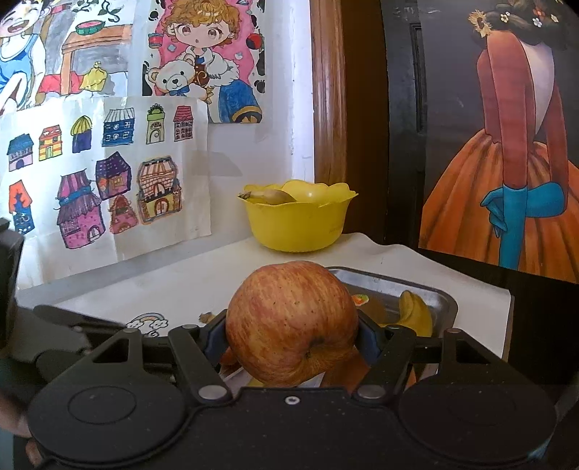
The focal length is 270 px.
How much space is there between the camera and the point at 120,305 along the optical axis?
12.60 inches

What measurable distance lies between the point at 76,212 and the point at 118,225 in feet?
0.243

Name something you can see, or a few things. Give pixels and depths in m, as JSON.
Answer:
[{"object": "apple", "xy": [291, 322], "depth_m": 0.098}]

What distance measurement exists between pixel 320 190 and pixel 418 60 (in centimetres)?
45.4

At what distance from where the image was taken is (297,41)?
48.7 centimetres

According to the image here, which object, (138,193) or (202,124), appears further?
(202,124)

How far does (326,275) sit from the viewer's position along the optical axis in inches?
4.59

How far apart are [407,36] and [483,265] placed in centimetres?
65.1

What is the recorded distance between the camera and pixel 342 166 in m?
0.530

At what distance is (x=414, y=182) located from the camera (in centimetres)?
64.8

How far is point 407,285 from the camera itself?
12.81 inches

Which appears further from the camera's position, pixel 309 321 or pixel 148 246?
pixel 148 246

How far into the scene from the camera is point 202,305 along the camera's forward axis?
33.0 centimetres

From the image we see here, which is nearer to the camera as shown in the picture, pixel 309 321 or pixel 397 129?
pixel 309 321

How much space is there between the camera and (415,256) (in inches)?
17.29

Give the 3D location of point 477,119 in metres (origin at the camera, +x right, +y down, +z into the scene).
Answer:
(0.453, -0.321, 0.491)

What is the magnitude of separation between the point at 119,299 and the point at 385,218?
66.5 centimetres

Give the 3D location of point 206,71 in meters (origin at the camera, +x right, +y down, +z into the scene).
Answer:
(-0.156, -0.325, 0.394)
